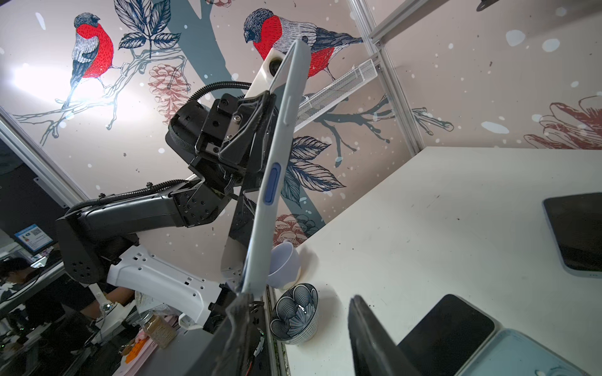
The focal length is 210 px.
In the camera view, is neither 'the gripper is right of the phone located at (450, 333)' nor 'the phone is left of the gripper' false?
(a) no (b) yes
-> (a)
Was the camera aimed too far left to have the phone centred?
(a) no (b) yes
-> (b)
